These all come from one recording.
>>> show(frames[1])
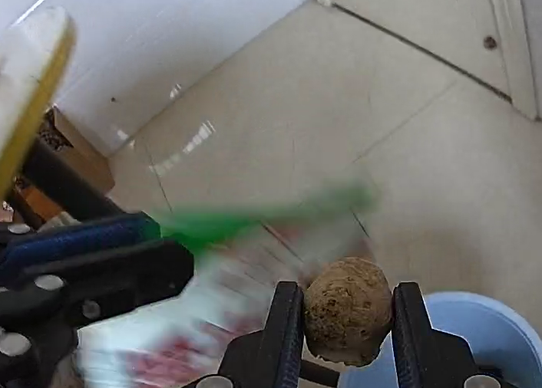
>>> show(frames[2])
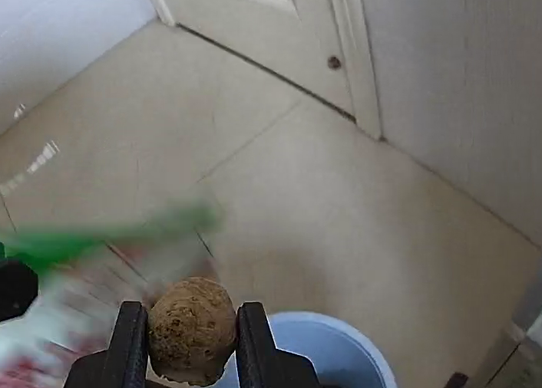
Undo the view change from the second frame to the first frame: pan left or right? Right.
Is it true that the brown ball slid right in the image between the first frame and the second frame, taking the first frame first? No.
